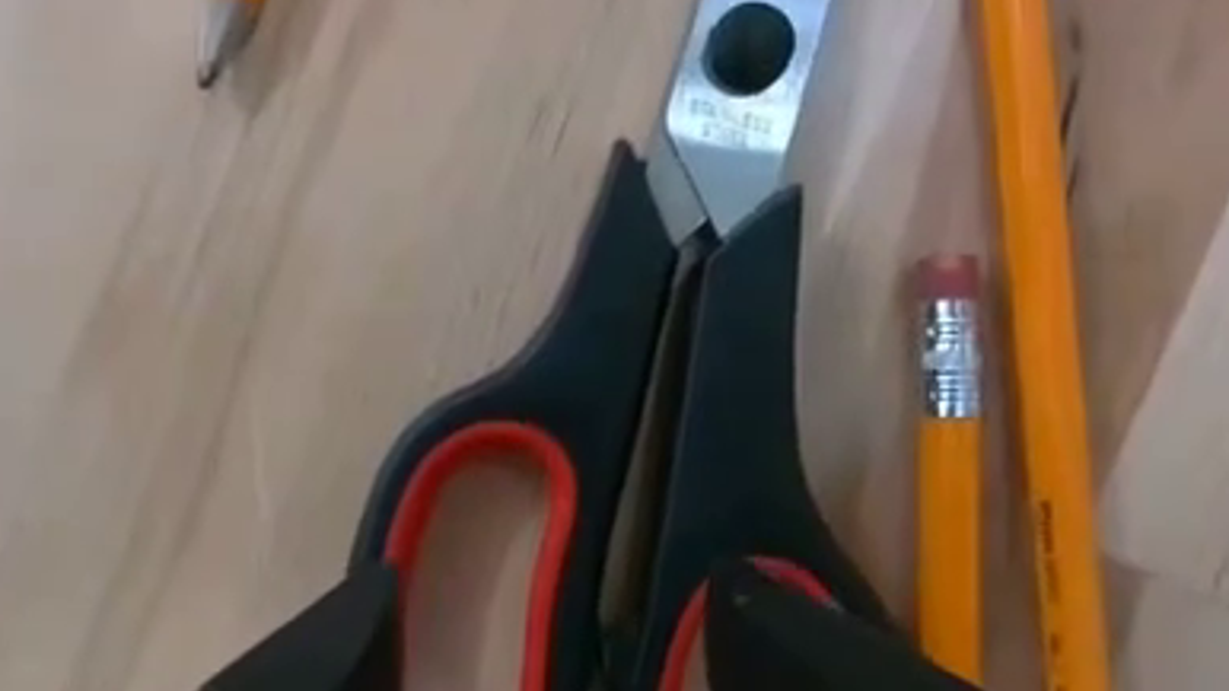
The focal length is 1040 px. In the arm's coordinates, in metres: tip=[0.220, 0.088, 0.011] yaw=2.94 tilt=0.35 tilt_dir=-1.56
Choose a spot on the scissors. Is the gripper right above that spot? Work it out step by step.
Scissors: pixel (647, 380)
Spot straight below the gripper: (574, 588)
Offset right in the picture ≈ 0.009 m
Offset up in the picture ≈ 0.026 m
Picture right, in the arm's axes = (cos(yaw), sin(yaw)) = (cos(2.94), sin(2.94)) = (-0.980, 0.200)
Picture up, in the arm's axes = (-sin(yaw), cos(yaw)) = (-0.200, -0.980)
Move = offset right × picture right + offset up × picture up = 0.009 × (-0.980, 0.200) + 0.026 × (-0.200, -0.980) = (-0.014, -0.024) m
Target = tip + move = (0.220, 0.088) + (-0.014, -0.024) = (0.206, 0.064) m
Length of the move = √((-0.014)² + (-0.024)²) = 0.028 m
Lined up (within 0.02 m)? 0.028 ≥ 0.02, so no
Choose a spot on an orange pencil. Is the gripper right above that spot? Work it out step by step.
Orange pencil: pixel (944, 275)
Spot straight below the gripper: (574, 588)
Offset right in the picture ≈ 0.047 m
Offset up in the picture ≈ 0.040 m
Picture right, in the arm's axes = (cos(yaw), sin(yaw)) = (cos(2.94), sin(2.94)) = (-0.980, 0.200)
Picture up, in the arm's axes = (-sin(yaw), cos(yaw)) = (-0.200, -0.980)
Move = offset right × picture right + offset up × picture up = 0.047 × (-0.980, 0.200) + 0.040 × (-0.200, -0.980) = (-0.054, -0.030) m
Target = tip + move = (0.220, 0.088) + (-0.054, -0.030) = (0.166, 0.058) m
Length of the move = √((-0.054)² + (-0.030)²) = 0.062 m
Lined up (within 0.02 m)? 0.062 ≥ 0.02, so no
